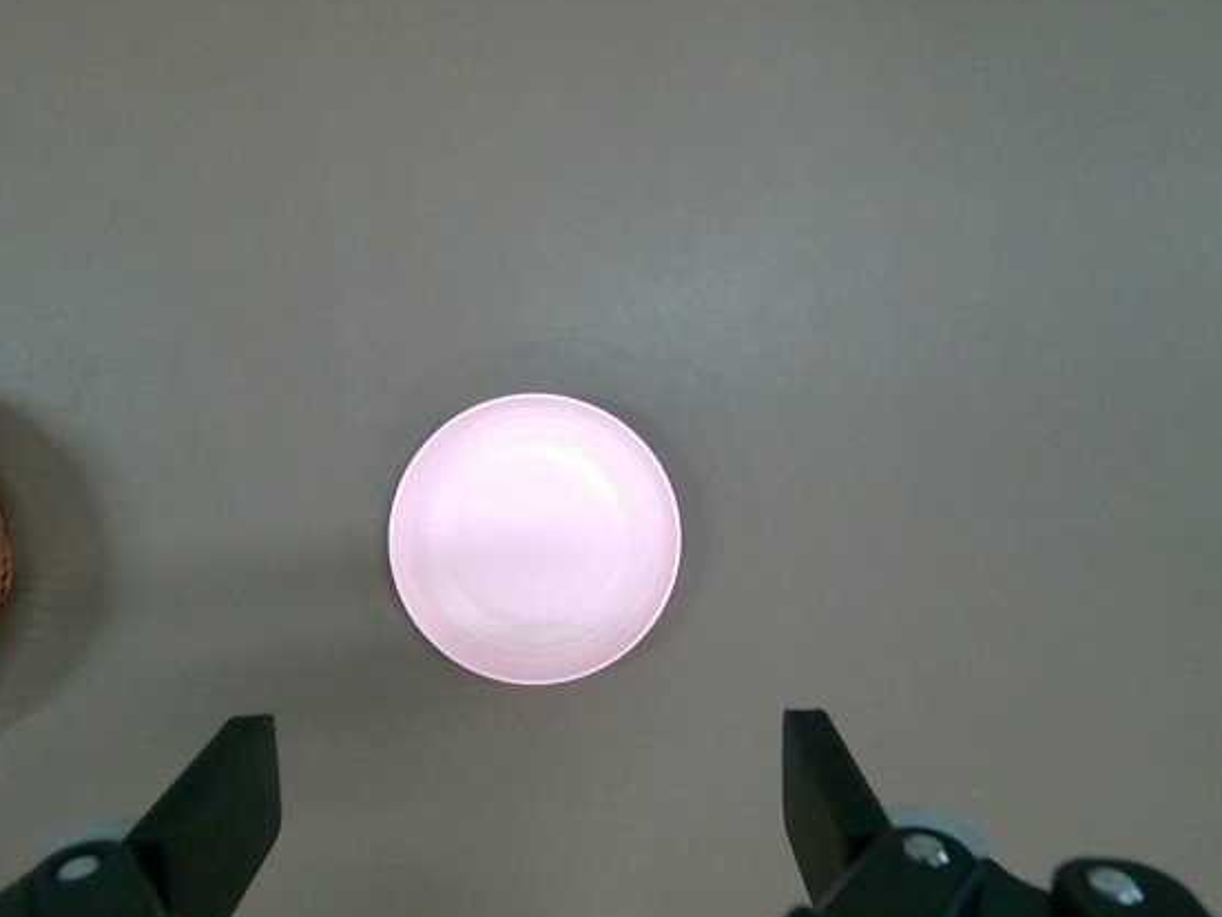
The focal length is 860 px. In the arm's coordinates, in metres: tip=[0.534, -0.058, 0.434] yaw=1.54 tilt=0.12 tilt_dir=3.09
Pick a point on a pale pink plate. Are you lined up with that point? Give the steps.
Pale pink plate: pixel (534, 517)
Going straight down, the gripper lands at: (565, 502)
Offset right in the image ≈ -0.022 m
Offset up in the image ≈ -0.010 m
Image right, in the arm's axes = (cos(yaw), sin(yaw)) = (cos(1.54), sin(1.54)) = (0.031, 1.000)
Image up, in the arm's axes = (-sin(yaw), cos(yaw)) = (-1.000, 0.031)
Move = offset right × image right + offset up × image up = -0.022 × (0.031, 1.000) + (-0.010) × (-1.000, 0.031) = (0.009, -0.022) m
Goal = tip + move = (0.534, -0.058) + (0.009, -0.022) = (0.543, -0.080) m
Distance to move = √(0.009² + (-0.022)²) = 0.024 m
Lined up (within 0.02 m)? 0.024 ≥ 0.02, so no
